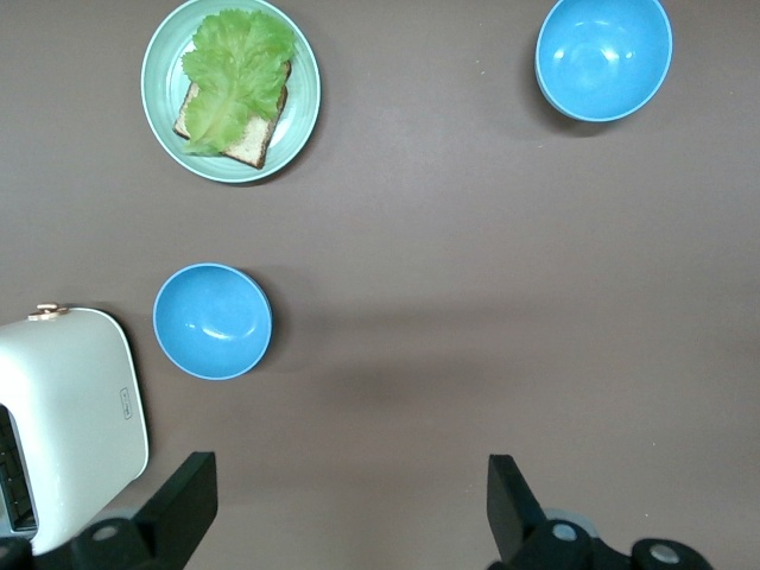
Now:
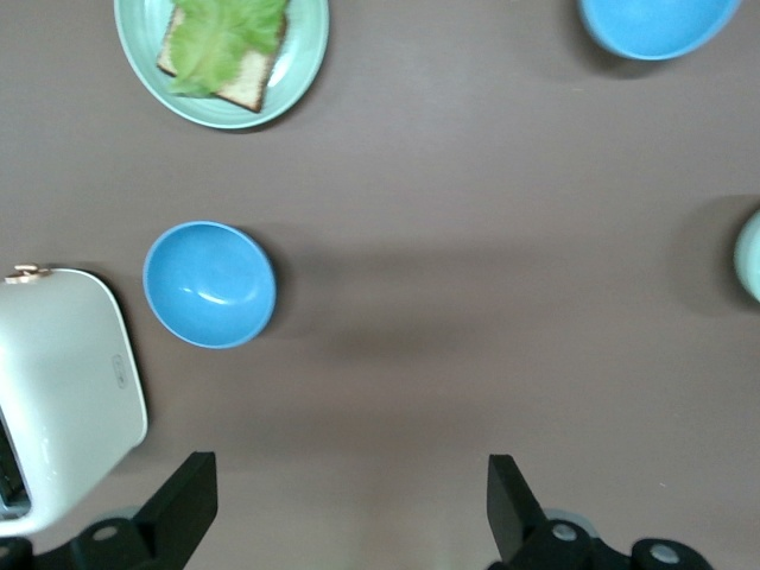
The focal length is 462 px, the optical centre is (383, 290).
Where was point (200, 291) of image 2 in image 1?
[203, 327]
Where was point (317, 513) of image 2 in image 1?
[310, 547]
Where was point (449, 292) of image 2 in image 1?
[433, 328]
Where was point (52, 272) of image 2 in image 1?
[70, 311]
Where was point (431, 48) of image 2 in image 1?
[411, 112]
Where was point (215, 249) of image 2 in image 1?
[218, 289]
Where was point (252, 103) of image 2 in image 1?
[255, 161]
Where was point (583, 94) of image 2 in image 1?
[546, 150]
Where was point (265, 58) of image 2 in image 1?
[267, 123]
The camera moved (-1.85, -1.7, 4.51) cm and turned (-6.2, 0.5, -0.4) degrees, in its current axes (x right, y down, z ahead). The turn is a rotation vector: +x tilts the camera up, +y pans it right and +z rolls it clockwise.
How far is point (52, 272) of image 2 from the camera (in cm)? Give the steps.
Same point in image 1: (70, 311)
Lens distortion: small
Corrected for the turn = (70, 311) rotated by (6.2, -0.5, 0.4) degrees = (64, 259)
Shift in y = 259 - 272 = -13 px
Pixels from centre = 259 - 290 = -31 px
Depth = (focal length * move down - pixels from centre * move ahead) / shift = (462 * (-1.7) - (-31) * 4.51) / (-13) = (-785.4 - (-139.81)) / (-13) = -645.59 / (-13) = 49.7 cm
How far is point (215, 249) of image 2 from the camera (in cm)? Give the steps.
Same point in image 1: (218, 289)
Lens distortion: small
Corrected for the turn = (218, 289) rotated by (6.2, -0.5, 0.4) degrees = (213, 238)
Shift in y = 238 - 249 = -11 px
Pixels from centre = 238 - 290 = -52 px
Depth = (focal length * move down - pixels from centre * move ahead) / shift = (462 * (-1.7) - (-52) * 4.51) / (-11) = (-785.4 - (-234.52)) / (-11) = -550.88 / (-11) = 50.1 cm
